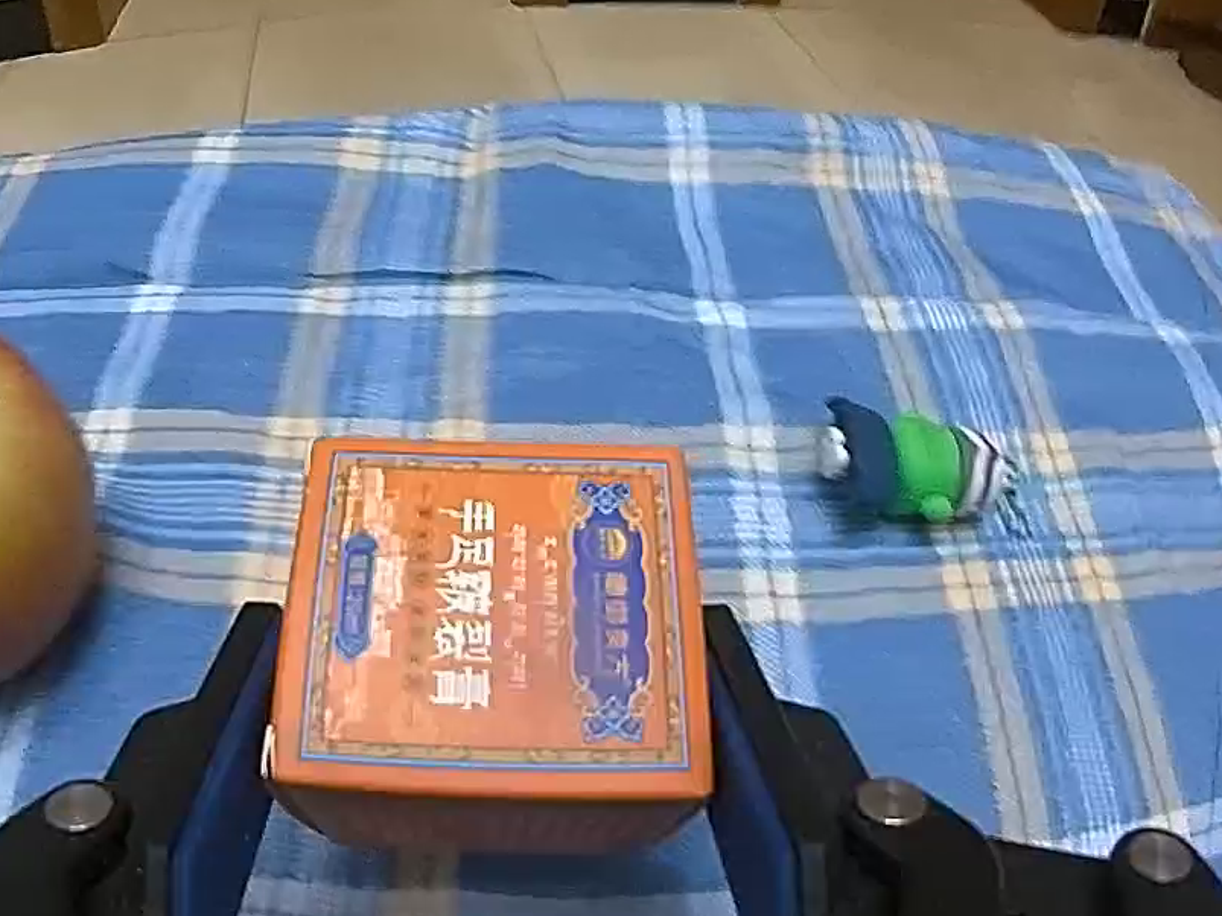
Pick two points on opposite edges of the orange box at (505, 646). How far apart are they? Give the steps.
True size ~ 4.6 cm
Endpoints: (282, 641), (701, 651)
Apparent size = sqrt((701 - 282)**2 + (651 - 641)**2) = 419 px
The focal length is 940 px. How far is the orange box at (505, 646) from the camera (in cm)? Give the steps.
Depth = focal length * true size / apparent size = 940 * 4.6 / 419 = 10.3 cm
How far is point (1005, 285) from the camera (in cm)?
25.3
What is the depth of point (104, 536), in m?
0.189
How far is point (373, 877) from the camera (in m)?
0.143
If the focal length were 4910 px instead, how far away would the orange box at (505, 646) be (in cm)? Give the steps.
Depth = focal length * true size / apparent size = 4910 * 4.6 / 419 = 53.9 cm
